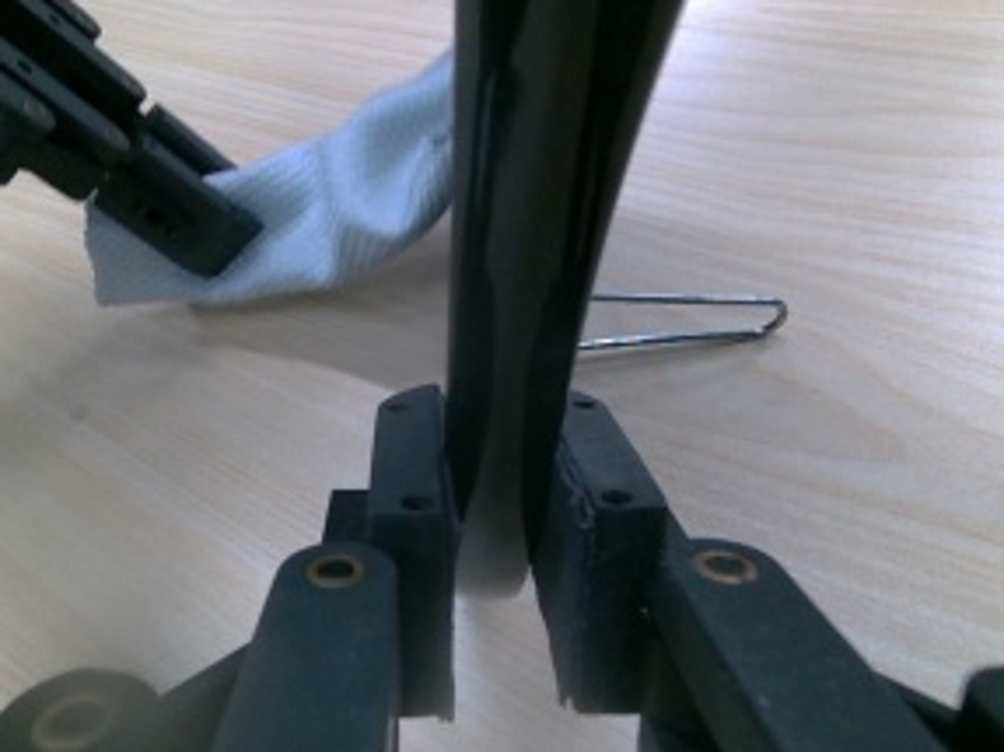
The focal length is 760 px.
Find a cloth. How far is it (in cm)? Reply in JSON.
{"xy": [344, 194], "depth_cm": 21.4}
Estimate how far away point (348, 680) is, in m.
0.06
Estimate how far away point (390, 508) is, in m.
0.08
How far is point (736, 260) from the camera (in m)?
0.22
